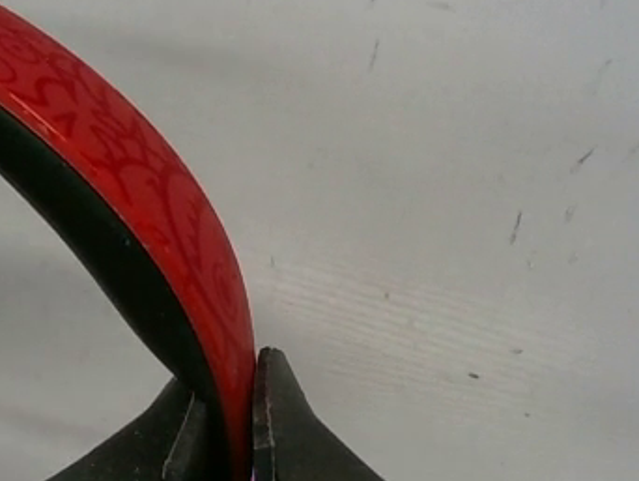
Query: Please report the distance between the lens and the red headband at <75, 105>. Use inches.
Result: 4.1in
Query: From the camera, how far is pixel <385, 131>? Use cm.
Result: 34.4cm
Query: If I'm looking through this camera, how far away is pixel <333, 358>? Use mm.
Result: 325mm
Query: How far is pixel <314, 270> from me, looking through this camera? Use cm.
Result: 33.3cm
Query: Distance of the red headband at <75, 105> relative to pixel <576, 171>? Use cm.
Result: 27.8cm
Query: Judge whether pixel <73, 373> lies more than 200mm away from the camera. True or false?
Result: true
